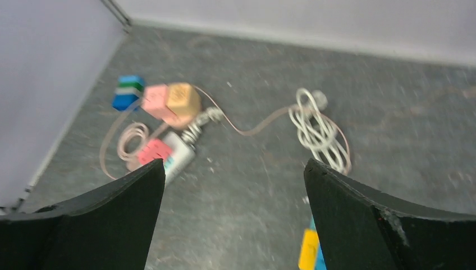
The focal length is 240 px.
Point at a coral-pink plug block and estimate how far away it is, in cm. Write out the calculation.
Pixel: (156, 92)
Opposite edges: (151, 85), (160, 118)
Size in pixels = √((160 − 151)² + (118 − 85)²) = 34 px
True size ≈ 8.1 cm
Distance from the camera = focal length × true size ÷ size in pixels = 240 × 8.1 ÷ 34 = 57.2 cm
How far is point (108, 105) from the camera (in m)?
0.732
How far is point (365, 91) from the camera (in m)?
0.519
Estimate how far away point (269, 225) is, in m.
0.478
